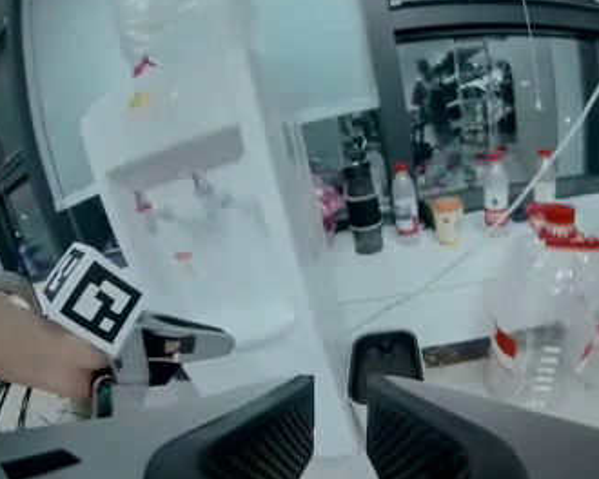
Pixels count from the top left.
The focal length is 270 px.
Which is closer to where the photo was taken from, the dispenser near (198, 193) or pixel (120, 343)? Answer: Pixel (120, 343).
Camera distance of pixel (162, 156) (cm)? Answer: Depth: 37.1 centimetres.
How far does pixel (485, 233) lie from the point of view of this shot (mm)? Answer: Approximately 657 millimetres.
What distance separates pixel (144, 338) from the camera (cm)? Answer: I'd estimate 24.6 centimetres.
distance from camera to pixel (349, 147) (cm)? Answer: About 90.7 centimetres from the camera.
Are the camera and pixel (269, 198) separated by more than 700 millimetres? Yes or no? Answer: No
